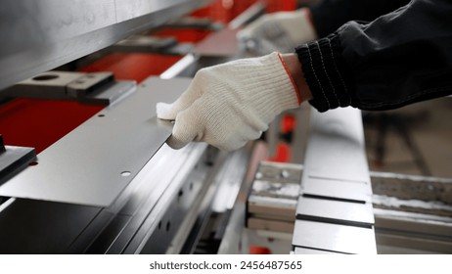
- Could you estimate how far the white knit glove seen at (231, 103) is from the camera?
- around 81.0 centimetres
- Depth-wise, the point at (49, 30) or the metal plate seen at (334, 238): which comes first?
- the point at (49, 30)
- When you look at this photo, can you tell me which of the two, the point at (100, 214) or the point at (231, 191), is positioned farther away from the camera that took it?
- the point at (231, 191)
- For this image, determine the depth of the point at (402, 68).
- around 78.2 centimetres
